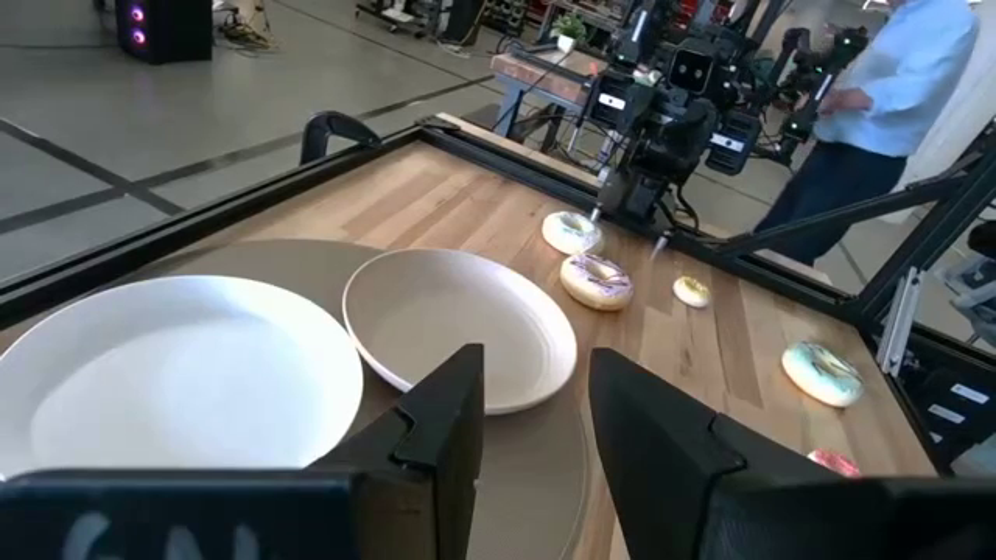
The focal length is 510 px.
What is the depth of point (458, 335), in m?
0.450
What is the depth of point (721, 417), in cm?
7.5
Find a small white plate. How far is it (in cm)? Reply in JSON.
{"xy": [433, 301], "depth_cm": 47.6}
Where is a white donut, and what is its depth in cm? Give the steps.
Position in the image: (571, 234)
Edge pixels: (543, 233), (601, 233)
Size in pixels = 601 − 543 = 58 px
True size ≈ 8.2 cm
Distance from the camera = focal length × true size / size in pixels = 510 × 8.2 / 58 = 72.1 cm
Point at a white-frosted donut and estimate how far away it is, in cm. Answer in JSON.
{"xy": [825, 375], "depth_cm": 56.3}
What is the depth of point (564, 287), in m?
0.587
